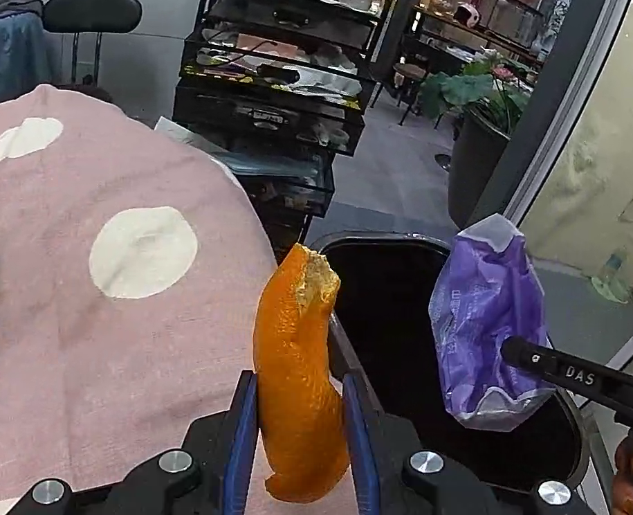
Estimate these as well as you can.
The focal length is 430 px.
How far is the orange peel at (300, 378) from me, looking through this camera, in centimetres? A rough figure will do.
11 cm
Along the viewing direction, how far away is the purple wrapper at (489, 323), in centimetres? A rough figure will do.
25 cm
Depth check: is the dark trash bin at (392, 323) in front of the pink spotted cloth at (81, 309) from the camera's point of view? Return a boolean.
false
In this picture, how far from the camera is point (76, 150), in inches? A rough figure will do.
11 in
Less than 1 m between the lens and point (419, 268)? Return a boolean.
true
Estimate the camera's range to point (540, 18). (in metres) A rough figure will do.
3.62 m
